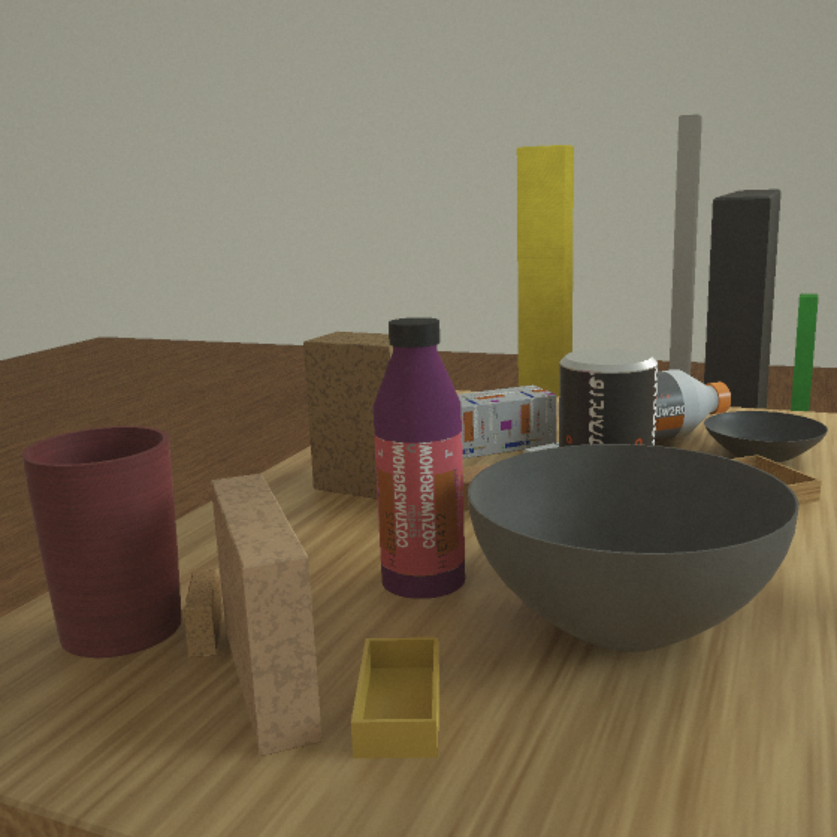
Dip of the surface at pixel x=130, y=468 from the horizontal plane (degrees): 89
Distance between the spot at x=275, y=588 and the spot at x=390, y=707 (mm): 93
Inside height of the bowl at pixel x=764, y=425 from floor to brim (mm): 20
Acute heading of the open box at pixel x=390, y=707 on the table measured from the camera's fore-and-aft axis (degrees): 2
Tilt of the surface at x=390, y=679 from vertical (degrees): 90
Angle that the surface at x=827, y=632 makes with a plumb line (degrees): 90
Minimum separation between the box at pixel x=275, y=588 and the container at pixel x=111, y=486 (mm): 25
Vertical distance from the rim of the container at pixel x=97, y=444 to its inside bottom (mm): 108
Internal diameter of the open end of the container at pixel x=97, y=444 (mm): 70
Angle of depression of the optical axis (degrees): 15
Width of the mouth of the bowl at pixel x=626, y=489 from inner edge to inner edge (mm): 169
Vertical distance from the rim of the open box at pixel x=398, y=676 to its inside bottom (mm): 16
